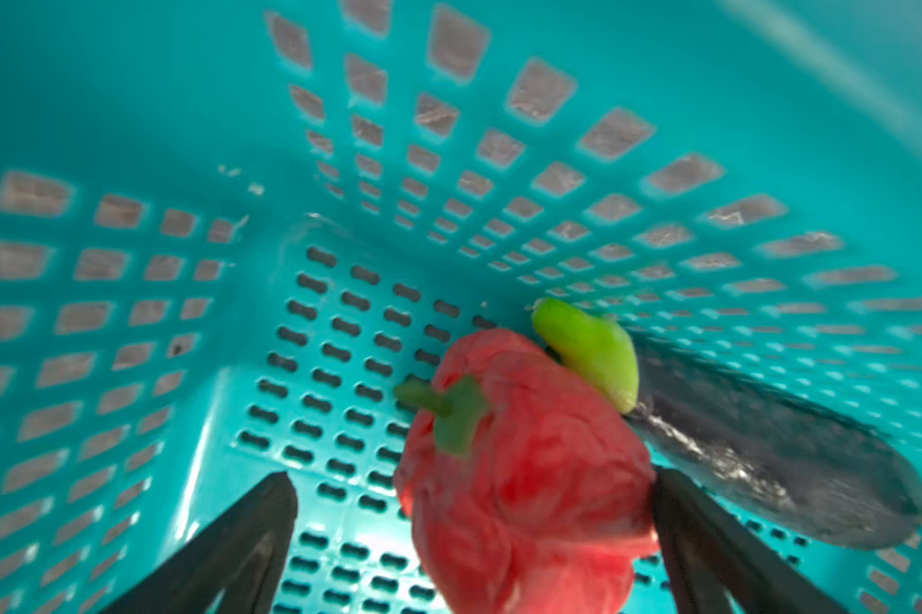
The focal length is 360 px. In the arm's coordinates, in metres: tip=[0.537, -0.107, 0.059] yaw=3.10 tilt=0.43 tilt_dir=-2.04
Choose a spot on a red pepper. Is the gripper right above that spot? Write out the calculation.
Red pepper: pixel (528, 501)
Going straight down, the gripper lands at: (461, 497)
Offset right in the picture ≈ 0.012 m
Offset up in the picture ≈ 0.008 m
Picture right, in the arm's axes = (cos(yaw), sin(yaw)) = (cos(3.10), sin(3.10)) = (-0.999, 0.042)
Picture up, in the arm's axes = (-sin(yaw), cos(yaw)) = (-0.042, -0.999)
Move = offset right × picture right + offset up × picture up = 0.012 × (-0.999, 0.042) + 0.008 × (-0.042, -0.999) = (-0.012, -0.007) m
Target = tip + move = (0.537, -0.107) + (-0.012, -0.007) = (0.525, -0.114) m
Distance to move = √((-0.012)² + (-0.007)²) = 0.014 m
Lined up (within 0.02 m)? 0.014 < 0.02, so yes
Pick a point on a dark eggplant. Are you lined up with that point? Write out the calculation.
Dark eggplant: pixel (776, 462)
Going straight down, the gripper lands at: (461, 497)
Offset right in the picture ≈ 0.102 m
Offset up in the picture ≈ -0.002 m
Picture right, in the arm's axes = (cos(yaw), sin(yaw)) = (cos(3.10), sin(3.10)) = (-0.999, 0.042)
Picture up, in the arm's axes = (-sin(yaw), cos(yaw)) = (-0.042, -0.999)
Move = offset right × picture right + offset up × picture up = 0.102 × (-0.999, 0.042) + (-0.002) × (-0.042, -0.999) = (-0.102, 0.006) m
Target = tip + move = (0.537, -0.107) + (-0.102, 0.006) = (0.435, -0.101) m
Distance to move = √((-0.102)² + 0.006²) = 0.102 m
Lined up (within 0.02 m)? 0.102 ≥ 0.02, so no
